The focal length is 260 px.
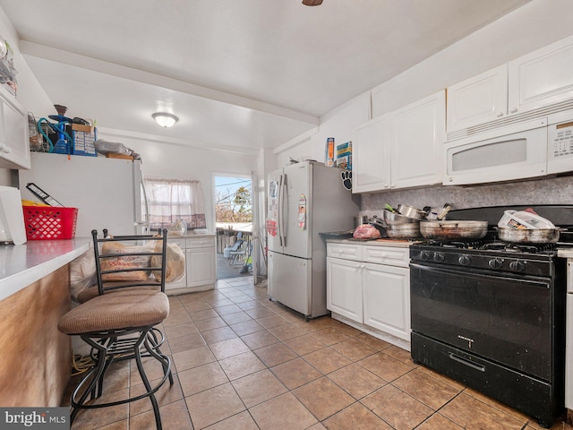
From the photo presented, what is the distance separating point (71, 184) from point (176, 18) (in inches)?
64.5

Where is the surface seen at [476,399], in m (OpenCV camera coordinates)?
(1.14, 1.10, 1.55)

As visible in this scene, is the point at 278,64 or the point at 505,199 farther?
the point at 278,64

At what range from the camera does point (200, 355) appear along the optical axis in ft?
7.01

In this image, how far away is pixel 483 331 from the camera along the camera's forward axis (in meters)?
1.57

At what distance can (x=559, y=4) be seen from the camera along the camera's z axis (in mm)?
1764

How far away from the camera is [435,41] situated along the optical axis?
7.61ft

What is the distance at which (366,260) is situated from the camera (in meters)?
2.40

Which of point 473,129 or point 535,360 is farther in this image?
point 473,129

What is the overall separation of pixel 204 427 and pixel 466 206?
2.49 meters

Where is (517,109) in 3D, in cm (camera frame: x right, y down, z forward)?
(154, -70, 173)

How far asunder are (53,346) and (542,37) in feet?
12.2

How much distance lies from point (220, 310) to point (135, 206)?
1566 millimetres

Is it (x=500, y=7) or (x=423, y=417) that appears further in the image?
(x=500, y=7)

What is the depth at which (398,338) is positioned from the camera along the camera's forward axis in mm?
2191

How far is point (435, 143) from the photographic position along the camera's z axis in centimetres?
223

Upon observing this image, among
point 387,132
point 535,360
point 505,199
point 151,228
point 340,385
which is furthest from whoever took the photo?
point 151,228

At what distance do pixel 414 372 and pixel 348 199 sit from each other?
1855 mm

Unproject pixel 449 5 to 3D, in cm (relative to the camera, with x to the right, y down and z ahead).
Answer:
(121, -155, 193)

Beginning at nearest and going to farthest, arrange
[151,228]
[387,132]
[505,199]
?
[505,199], [387,132], [151,228]

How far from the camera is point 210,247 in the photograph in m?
4.13

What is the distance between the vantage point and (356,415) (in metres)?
1.45

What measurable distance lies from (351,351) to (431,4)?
2.75 m
